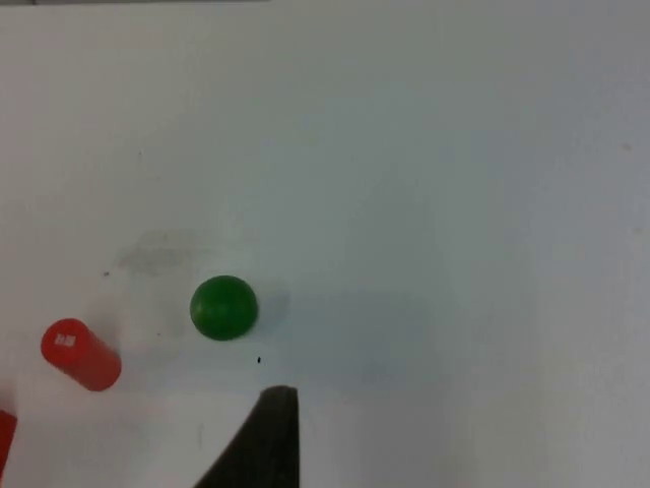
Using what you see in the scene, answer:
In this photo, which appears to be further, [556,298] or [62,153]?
[62,153]

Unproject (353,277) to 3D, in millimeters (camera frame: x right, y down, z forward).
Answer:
(21, 11, 443)

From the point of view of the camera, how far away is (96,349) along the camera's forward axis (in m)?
0.37

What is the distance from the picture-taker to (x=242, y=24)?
1.858 feet

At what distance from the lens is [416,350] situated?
415 mm

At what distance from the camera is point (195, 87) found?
1.741ft

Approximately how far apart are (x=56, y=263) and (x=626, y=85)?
18.78 inches

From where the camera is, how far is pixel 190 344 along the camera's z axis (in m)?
0.42

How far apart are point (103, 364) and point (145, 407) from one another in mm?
41

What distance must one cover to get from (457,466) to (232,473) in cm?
33.0

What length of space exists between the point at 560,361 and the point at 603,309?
0.05 meters

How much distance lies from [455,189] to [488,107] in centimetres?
9.0

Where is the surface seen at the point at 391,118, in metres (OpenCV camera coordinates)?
(0.055, -0.119, 0.512)

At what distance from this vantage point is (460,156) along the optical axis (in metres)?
0.49

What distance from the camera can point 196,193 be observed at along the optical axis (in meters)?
0.48

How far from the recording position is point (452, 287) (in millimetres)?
438

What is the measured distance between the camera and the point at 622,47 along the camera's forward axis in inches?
21.55

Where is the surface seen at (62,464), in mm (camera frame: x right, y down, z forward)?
(-161, 124, 385)

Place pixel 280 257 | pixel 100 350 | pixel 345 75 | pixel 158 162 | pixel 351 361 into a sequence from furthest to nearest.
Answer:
pixel 345 75
pixel 158 162
pixel 280 257
pixel 351 361
pixel 100 350

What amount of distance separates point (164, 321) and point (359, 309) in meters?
0.14

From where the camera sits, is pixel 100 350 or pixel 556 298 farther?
pixel 556 298

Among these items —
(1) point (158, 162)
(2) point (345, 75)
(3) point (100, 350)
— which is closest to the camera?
(3) point (100, 350)

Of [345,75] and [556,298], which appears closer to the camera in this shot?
[556,298]
